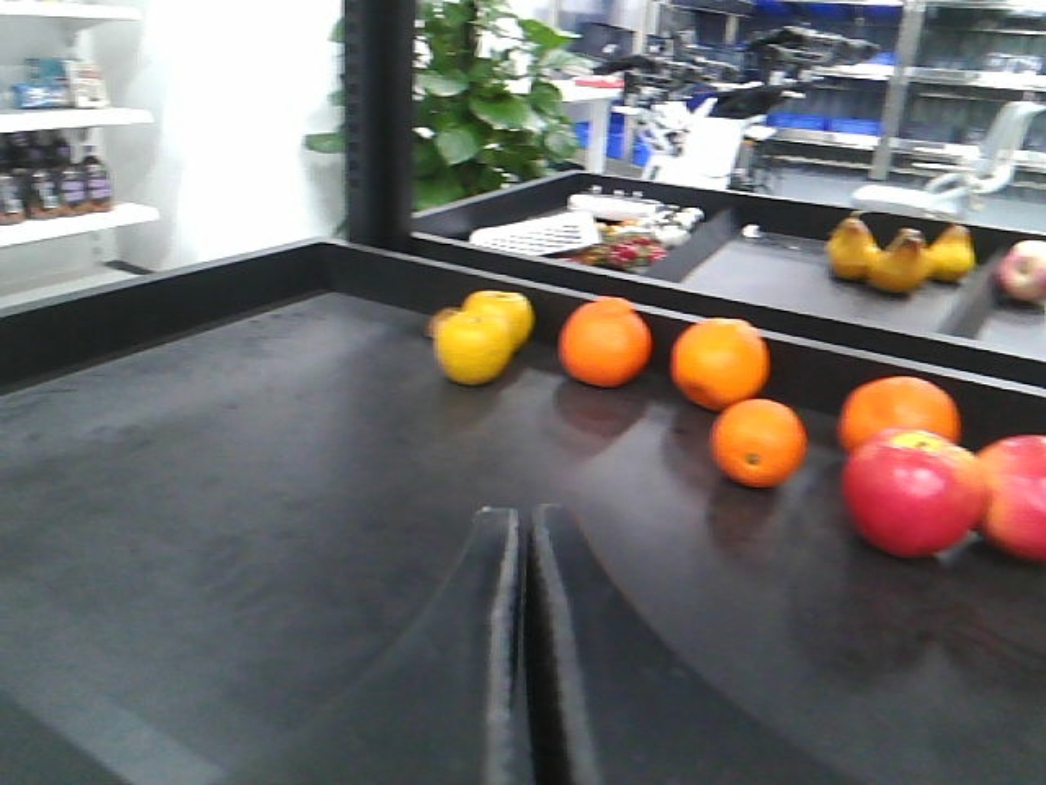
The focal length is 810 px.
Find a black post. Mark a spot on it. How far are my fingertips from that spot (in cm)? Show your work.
Where the fingertips would meet: at (519, 569), depth ≈ 12.0 cm
Black post: at (379, 25), depth ≈ 104.4 cm
Forward = object depth - fingertip depth = 104.4 - 12.0 = 92.4 cm
Right of the fingertips ≈ -17.8 cm
Down from the fingertips ≈ -47.0 cm
Total distance = √(forward² + right² + down²) = √(92.4² + (-17.8)² + (-47.0)²) = 105.2 cm
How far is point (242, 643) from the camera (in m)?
0.494
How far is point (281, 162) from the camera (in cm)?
269.2
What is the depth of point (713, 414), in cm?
84.7
